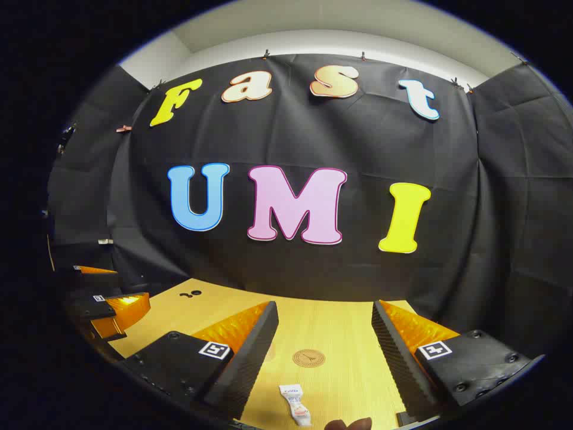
Query: What's the z-distance of point (319, 223) from the camera?
Result: approx. 68.3 centimeters
Query: Range to the round wooden coaster at (308, 358)?
Result: approx. 37.9 centimeters
Query: Need to know if point (339, 361) is further from the camera than point (240, 297).
Result: no
Query: quick q: point (258, 190) under 40 centimeters from the cam?
Result: no
Query: depth of point (349, 103)
Result: approx. 61.3 centimeters
Query: Quick one: depth of point (353, 248)?
Result: approx. 66.6 centimeters
Query: From where this photo was taken, how far away is point (271, 120)?
Result: approx. 67.7 centimeters
Query: Can you estimate how far point (240, 297) is from the round wooden coaster at (308, 358)?
Result: approx. 44.4 centimeters
